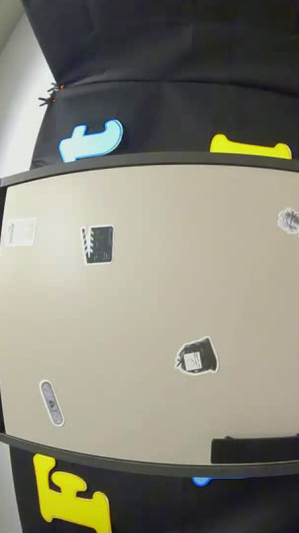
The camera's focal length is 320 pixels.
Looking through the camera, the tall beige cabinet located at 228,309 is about 12.2 inches away.
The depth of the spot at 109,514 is 28.3 inches.
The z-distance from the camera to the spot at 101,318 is 13.3 inches.
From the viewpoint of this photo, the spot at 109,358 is 13.1 inches away.
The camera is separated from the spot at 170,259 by 12.8 inches.
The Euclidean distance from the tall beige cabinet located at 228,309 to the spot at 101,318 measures 6.1 inches.
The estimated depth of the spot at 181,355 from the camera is 12.4 inches.
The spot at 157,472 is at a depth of 12.1 inches.
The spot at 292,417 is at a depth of 11.0 inches.
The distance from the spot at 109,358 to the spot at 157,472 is 5.9 inches.
